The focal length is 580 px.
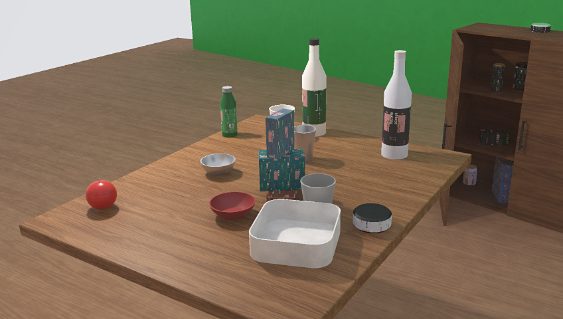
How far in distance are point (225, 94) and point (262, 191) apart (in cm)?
50.1

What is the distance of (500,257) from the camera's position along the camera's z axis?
2545 mm

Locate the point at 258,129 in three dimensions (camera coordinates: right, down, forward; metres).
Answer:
(-0.076, -0.100, 1.930)

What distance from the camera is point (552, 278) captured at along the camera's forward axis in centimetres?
238.8

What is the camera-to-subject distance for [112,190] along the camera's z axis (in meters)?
1.40

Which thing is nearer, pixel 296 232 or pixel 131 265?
pixel 131 265

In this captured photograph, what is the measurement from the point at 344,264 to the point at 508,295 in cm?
139.9

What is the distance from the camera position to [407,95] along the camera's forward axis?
1.60 m

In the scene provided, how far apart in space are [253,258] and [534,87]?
6.338 feet

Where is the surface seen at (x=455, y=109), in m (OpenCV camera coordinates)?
(0.770, -0.219, 2.589)

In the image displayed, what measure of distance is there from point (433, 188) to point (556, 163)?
4.753ft

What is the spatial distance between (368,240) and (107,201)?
0.62 metres

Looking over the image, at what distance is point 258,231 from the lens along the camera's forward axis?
126.0 cm

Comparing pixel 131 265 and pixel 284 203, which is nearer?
pixel 131 265

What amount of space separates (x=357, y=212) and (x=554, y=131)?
1705 mm

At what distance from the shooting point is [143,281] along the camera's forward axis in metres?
1.15

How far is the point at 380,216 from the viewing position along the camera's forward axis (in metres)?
1.27

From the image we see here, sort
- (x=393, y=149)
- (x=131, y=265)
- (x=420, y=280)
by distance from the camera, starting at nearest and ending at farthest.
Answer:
(x=131, y=265) → (x=393, y=149) → (x=420, y=280)

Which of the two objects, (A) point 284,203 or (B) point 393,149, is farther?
(B) point 393,149

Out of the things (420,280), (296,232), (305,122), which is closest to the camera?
(296,232)

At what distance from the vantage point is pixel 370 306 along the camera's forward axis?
88.29 inches

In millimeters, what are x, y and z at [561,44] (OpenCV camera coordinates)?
(1191, -487, 2485)

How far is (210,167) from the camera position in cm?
155.0
